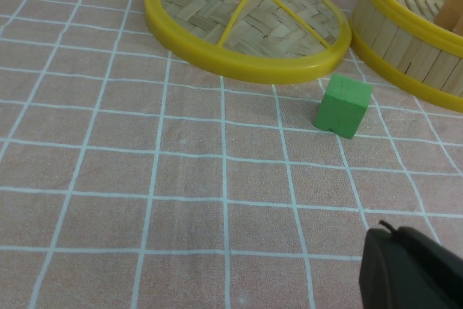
1. The green cube near (347, 98) is how far from the camera in centimeters?
30 cm
2. width check, the green cube near (347, 98) vs 5.2 cm: is it wider
True or false?
false
